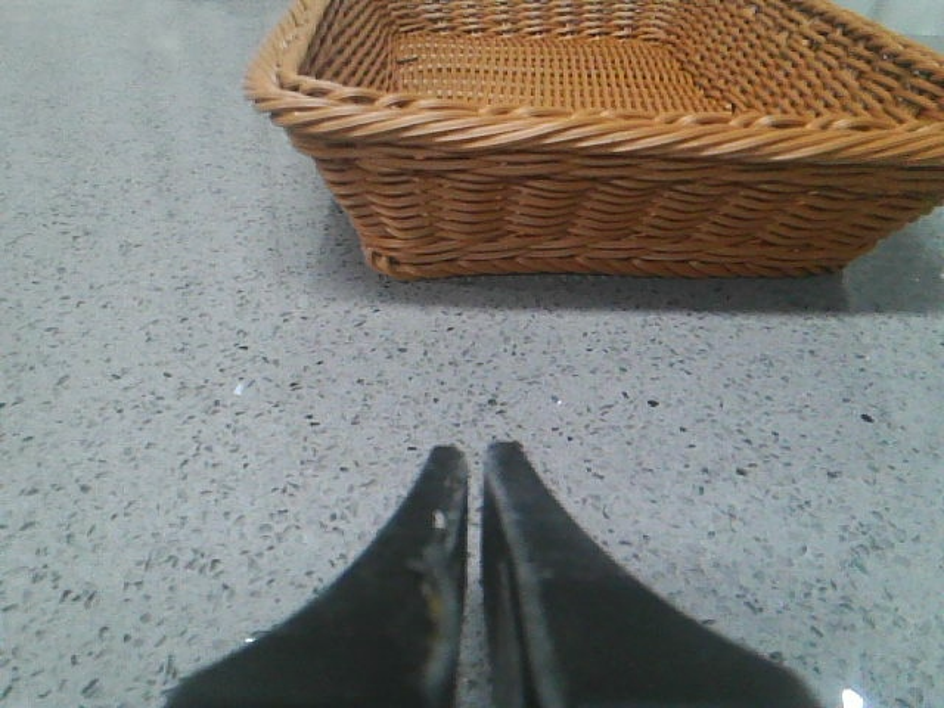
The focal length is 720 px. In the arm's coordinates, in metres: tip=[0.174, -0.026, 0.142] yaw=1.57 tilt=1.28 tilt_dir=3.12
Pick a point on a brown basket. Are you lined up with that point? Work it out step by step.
Brown basket: pixel (693, 139)
Where the gripper would land, going straight down: (450, 657)
Gap right in the picture: about 0.056 m
Gap up in the picture: about 0.109 m
Picture right, in the arm's axes = (cos(yaw), sin(yaw)) = (cos(1.57), sin(1.57)) = (0.001, 1.000)
Picture up, in the arm's axes = (-sin(yaw), cos(yaw)) = (-1.000, 0.001)
Move = gap right * picture right + gap up * picture up = 0.056 * (0.001, 1.000) + 0.109 * (-1.000, 0.001) = (-0.109, 0.056) m
New position = tip + move = (0.174, -0.026) + (-0.109, 0.056) = (0.065, 0.030) m
Length of the move = sqrt((-0.109)^2 + 0.056^2) = 0.123 m
Lined up (within 0.02 m)? 0.123 >= 0.02, so no
